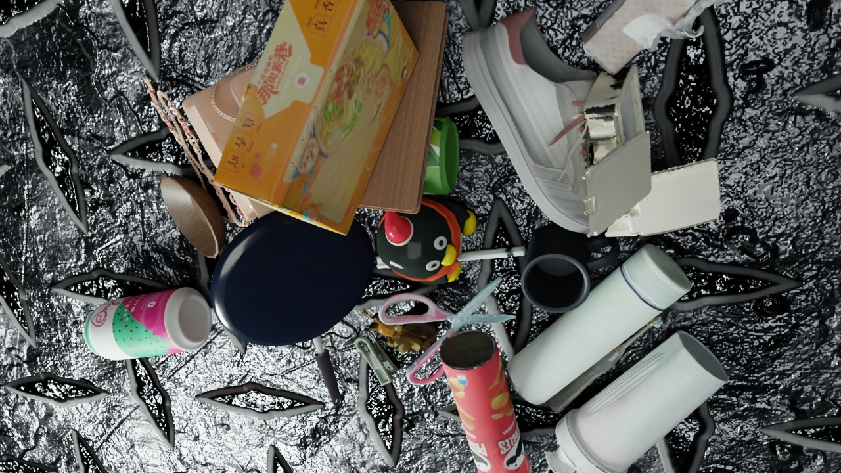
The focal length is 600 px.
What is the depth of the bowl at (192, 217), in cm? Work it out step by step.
Edges: (168, 176), (215, 257)
Physical size across the view ≈ 12.0 cm
Apparent size = √((215 − 168)² + (257 − 176)²) = 94 px
Distance from the camera = focal length × physical size / apparent size = 600 × 12.0 / 94 = 76.6 cm
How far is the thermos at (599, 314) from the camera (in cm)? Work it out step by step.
Edges: (515, 389), (675, 261)
Physical size across the view ≈ 23.3 cm
Apparent size = √((675 − 515)² + (389 − 261)²) = 205 px
Distance from the camera = focal length × physical size / apparent size = 600 × 23.3 / 205 = 68.2 cm
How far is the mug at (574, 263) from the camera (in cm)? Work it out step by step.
Edges: (529, 240), (615, 261)
Physical size across the view ≈ 9.6 cm
Apparent size = √((615 − 529)² + (261 − 240)²) = 89 px
Distance from the camera = focal length × physical size / apparent size = 600 × 9.6 / 89 = 64.7 cm
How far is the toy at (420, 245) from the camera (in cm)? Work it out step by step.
Edges: (377, 229), (475, 229)
Physical size across the view ≈ 10.9 cm
Apparent size = 475 − 377 = 98 px
Distance from the camera = focal length × physical size / apparent size = 600 × 10.9 / 98 = 66.7 cm
